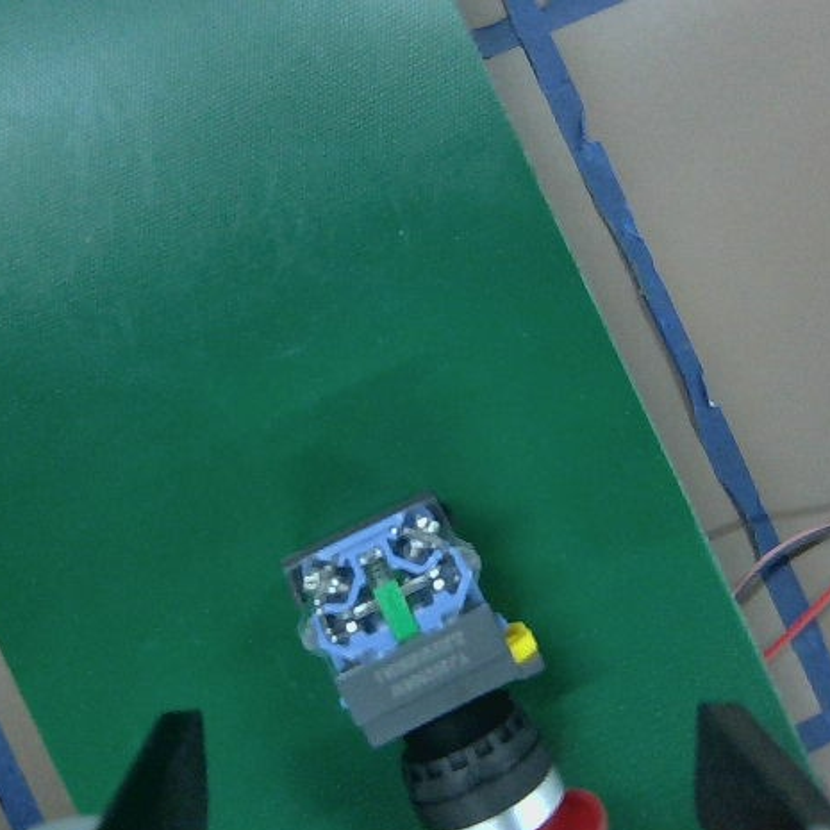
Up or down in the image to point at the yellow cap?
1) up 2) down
1
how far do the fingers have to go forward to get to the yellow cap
6 mm
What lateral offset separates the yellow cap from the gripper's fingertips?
15 mm right
